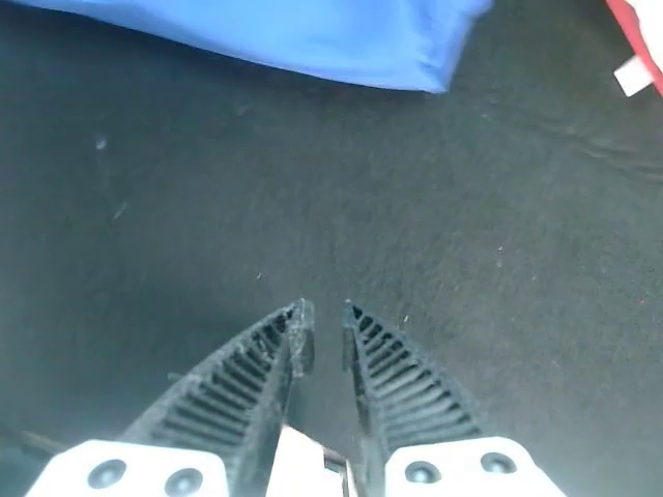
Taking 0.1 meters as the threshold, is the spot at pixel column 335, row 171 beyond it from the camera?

Yes

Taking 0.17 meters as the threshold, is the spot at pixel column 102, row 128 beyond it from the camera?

Yes

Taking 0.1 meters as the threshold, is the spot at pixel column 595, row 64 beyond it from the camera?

Yes

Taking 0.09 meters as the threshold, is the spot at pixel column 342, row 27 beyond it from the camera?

Yes

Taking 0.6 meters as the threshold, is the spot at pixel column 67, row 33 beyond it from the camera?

No

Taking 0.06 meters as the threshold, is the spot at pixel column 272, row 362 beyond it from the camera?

Yes

